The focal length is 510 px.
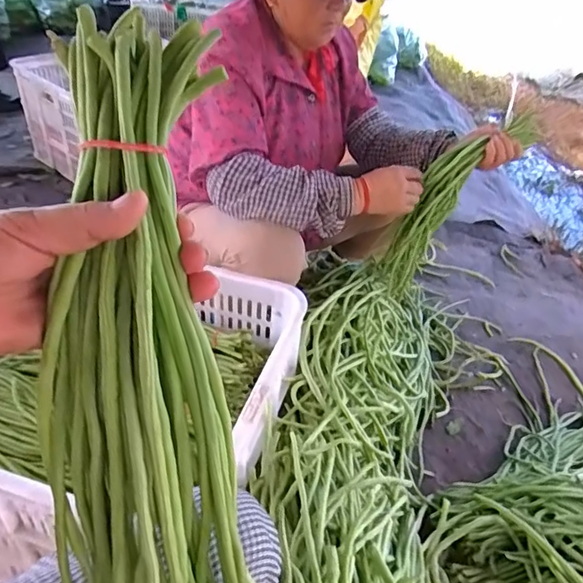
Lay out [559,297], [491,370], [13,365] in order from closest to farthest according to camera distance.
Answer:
[13,365] → [491,370] → [559,297]

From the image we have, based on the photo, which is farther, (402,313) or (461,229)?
(461,229)

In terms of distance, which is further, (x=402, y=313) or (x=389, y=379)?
(x=402, y=313)

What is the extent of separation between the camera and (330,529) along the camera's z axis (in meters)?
0.57

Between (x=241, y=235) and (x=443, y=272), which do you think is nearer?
(x=241, y=235)

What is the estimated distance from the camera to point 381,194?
0.84 meters

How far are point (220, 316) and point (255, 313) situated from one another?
73 mm

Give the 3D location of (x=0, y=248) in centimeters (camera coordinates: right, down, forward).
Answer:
(-12.8, -1.9, 22.4)

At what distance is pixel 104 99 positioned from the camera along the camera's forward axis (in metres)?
0.27

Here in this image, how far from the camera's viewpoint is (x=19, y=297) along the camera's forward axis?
24.0cm

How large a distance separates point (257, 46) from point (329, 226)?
0.32 m

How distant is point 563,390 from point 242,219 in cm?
79.9

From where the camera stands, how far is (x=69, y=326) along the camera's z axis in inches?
9.68

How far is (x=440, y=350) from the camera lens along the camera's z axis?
1.19m

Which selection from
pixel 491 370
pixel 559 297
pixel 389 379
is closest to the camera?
pixel 389 379

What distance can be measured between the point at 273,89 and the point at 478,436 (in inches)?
29.91

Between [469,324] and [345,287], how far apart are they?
1.573ft

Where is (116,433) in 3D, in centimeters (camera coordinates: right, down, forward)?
(-8.5, 6.9, 24.7)

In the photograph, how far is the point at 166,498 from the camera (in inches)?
9.92

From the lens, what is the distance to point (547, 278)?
1.59 meters

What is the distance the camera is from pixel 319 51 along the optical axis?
0.93m

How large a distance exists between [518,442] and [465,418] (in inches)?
4.19

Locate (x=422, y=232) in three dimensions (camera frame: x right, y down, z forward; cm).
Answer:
(24.1, -10.8, 92.8)
